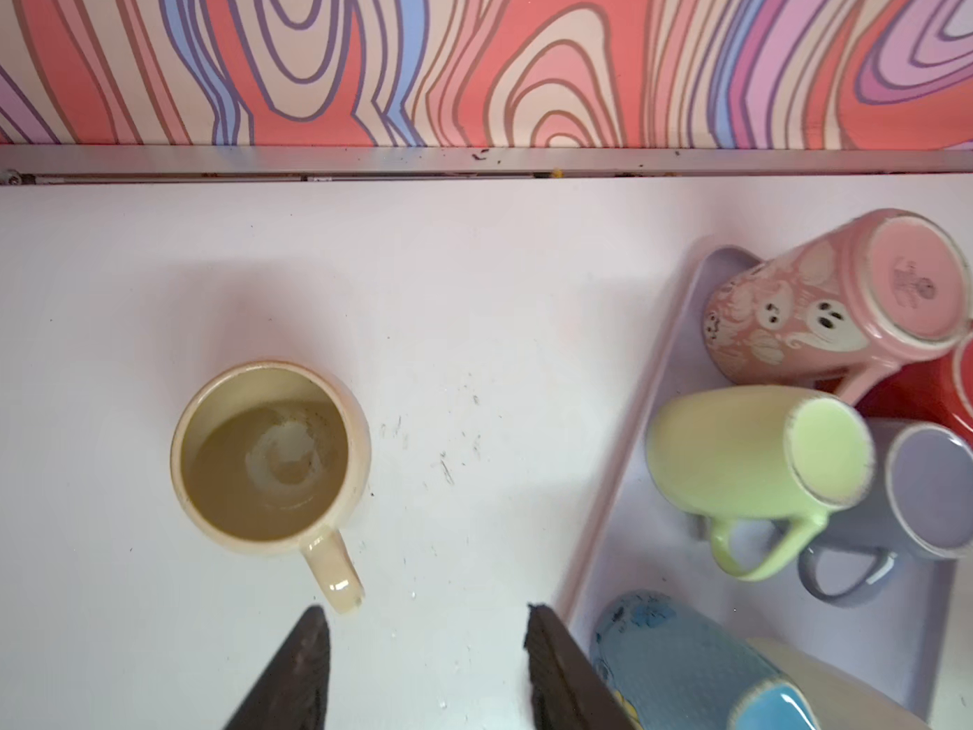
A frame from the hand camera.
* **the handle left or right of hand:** Left
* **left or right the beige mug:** Left
